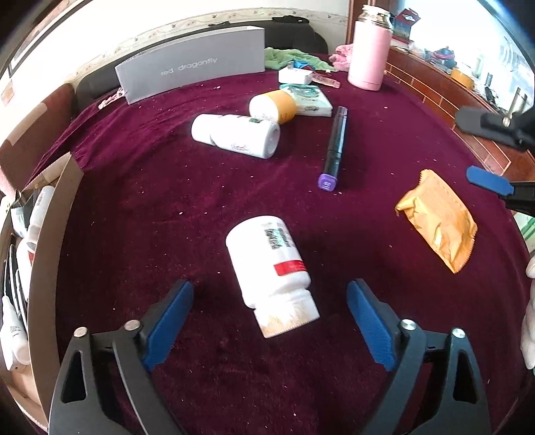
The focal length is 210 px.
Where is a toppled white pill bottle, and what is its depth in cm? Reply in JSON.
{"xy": [271, 271], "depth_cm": 8.8}
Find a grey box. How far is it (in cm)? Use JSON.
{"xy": [191, 72], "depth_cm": 27.9}
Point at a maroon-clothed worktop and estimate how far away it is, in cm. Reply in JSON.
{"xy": [134, 207], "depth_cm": 14.8}
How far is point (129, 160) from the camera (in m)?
0.185
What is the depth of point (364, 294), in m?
0.087
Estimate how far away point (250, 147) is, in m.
0.156
